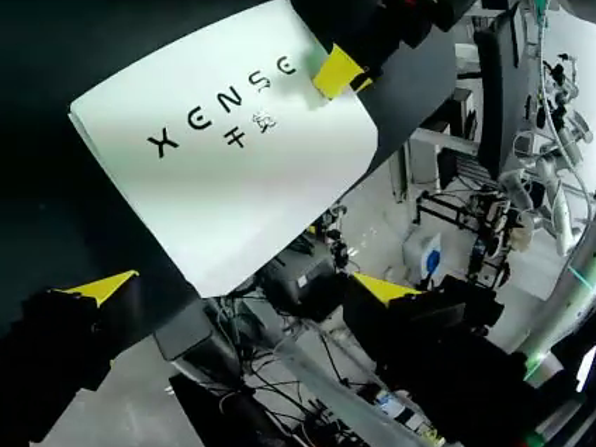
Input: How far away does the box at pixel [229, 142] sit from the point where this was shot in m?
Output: 0.177 m.
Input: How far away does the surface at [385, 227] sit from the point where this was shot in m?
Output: 2.156 m.
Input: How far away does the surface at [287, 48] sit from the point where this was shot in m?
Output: 0.195 m.
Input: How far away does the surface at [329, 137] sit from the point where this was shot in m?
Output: 0.211 m.
